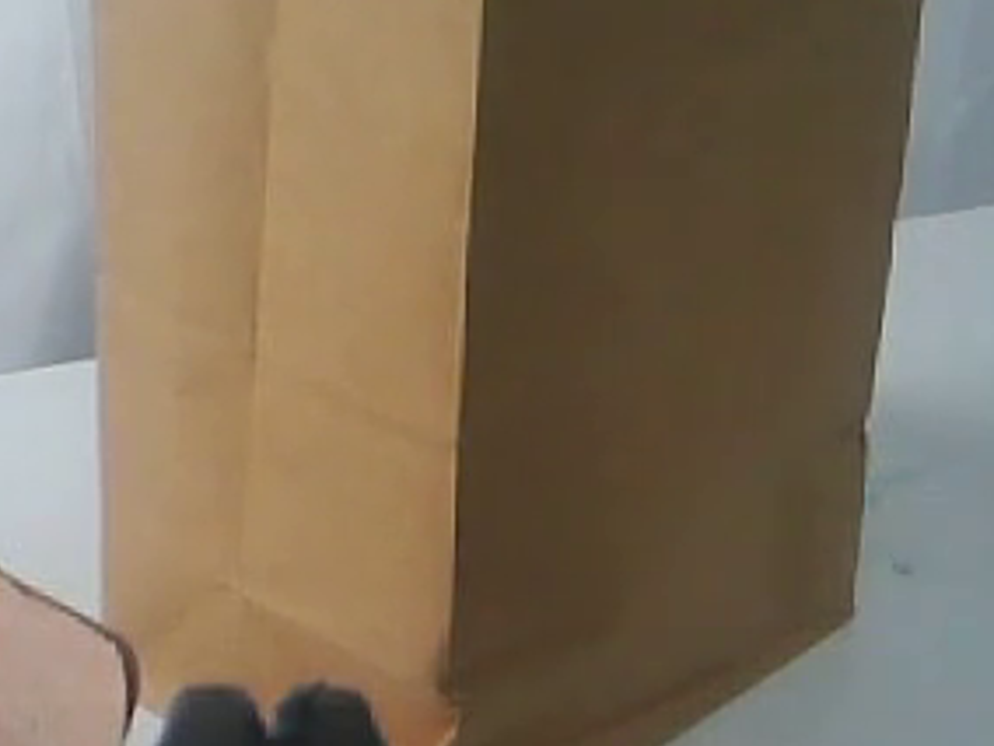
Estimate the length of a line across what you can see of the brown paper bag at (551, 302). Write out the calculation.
Physical size ≈ 22.6 cm
Edges: (99, 302), (880, 302)
Size in the image = 880 - 99 = 781 px
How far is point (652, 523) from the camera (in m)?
0.448
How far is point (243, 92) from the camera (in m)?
0.403
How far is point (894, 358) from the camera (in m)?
0.804
